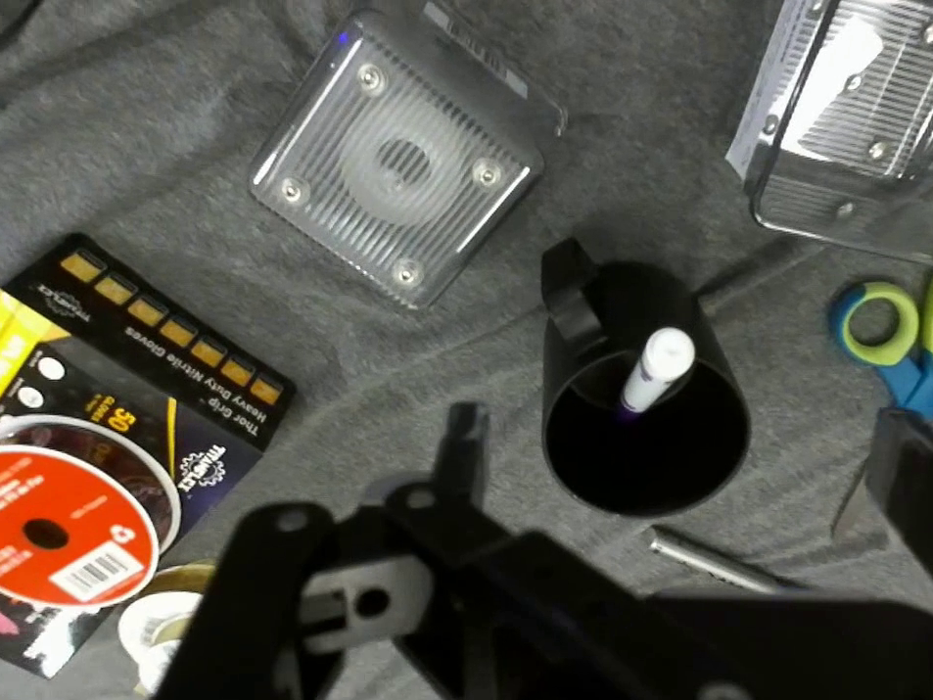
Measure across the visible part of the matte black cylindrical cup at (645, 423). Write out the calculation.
True size ≈ 12.8 cm
Opposite edges: (645, 263), (646, 518)
Size in the image = sqrt((646 - 645)^2 + (518 - 263)^2) = 255 px
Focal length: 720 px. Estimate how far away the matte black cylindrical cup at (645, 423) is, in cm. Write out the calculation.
Depth = focal length * true size / size in the image = 720 * 12.8 / 255 = 36.1 cm
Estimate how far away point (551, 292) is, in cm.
29.5
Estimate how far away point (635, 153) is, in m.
0.340
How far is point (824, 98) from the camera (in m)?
0.272
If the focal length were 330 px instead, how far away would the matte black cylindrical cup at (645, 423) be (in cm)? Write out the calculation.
Depth = focal length * true size / size in the image = 330 * 12.8 / 255 = 16.6 cm
